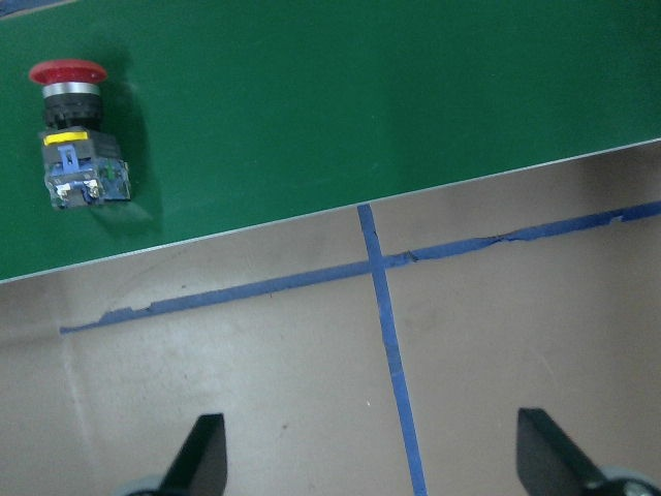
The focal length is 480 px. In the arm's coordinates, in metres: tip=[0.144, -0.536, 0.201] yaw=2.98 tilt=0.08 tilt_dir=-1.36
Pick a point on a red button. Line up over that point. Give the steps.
Red button: at (67, 69)
Going straight down, the gripper lands at: (357, 314)
Error right in the image ≈ -0.158 m
Error up in the image ≈ 0.157 m
Image right, in the arm's axes = (cos(yaw), sin(yaw)) = (cos(2.98), sin(2.98)) = (-0.987, 0.161)
Image up, in the arm's axes = (-sin(yaw), cos(yaw)) = (-0.161, -0.987)
Move = error right * image right + error up * image up = -0.158 * (-0.987, 0.161) + 0.157 * (-0.161, -0.987) = (0.131, -0.180) m
New position = tip + move = (0.144, -0.536) + (0.131, -0.180) = (0.275, -0.716) m
Length of the move = sqrt(0.131^2 + (-0.180)^2) = 0.223 m
Already lined up (within 0.02 m)? 0.223 >= 0.02, so no
